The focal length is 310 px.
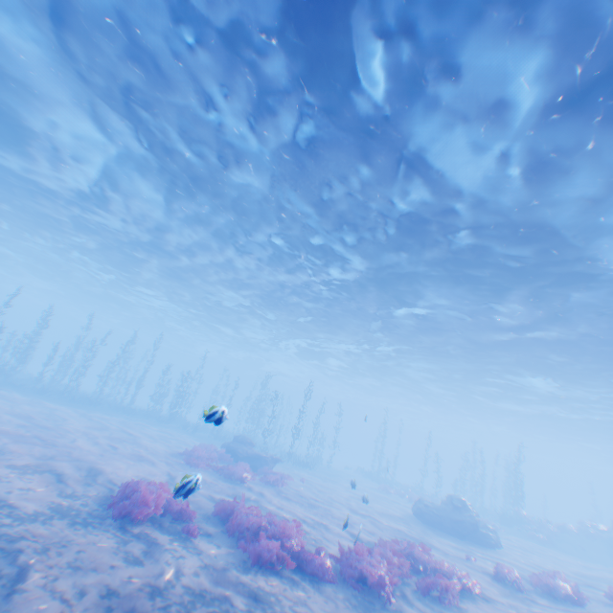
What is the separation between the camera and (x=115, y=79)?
11.0m

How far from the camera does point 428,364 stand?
3150cm

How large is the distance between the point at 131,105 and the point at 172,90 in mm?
2349

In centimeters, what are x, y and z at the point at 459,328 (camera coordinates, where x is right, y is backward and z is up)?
(1083, -2172, -153)

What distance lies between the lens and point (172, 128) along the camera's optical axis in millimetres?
12281

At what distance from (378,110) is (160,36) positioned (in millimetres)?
6906

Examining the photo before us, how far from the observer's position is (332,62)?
8.53m

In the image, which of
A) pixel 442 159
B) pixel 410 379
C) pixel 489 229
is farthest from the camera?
pixel 410 379

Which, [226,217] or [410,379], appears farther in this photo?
[410,379]

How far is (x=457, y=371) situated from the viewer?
3091cm

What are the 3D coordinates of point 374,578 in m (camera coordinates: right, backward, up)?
(1.81, -8.20, -7.26)

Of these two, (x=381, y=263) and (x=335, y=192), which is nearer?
(x=335, y=192)

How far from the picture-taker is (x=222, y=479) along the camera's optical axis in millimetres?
15391

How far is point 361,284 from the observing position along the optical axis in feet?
65.2

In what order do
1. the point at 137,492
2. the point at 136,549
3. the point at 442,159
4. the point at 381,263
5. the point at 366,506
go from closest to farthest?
the point at 136,549
the point at 137,492
the point at 442,159
the point at 381,263
the point at 366,506

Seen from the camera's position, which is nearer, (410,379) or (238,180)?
(238,180)

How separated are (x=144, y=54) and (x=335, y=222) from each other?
30.3ft

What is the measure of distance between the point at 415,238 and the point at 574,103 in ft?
22.8

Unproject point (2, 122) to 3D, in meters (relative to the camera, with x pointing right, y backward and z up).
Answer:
(-14.73, -14.84, 8.93)

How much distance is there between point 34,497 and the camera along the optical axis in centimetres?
775

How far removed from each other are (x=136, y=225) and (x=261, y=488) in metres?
18.3

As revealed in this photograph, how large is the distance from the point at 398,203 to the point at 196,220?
1179cm

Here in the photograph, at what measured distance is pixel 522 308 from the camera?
17.2m
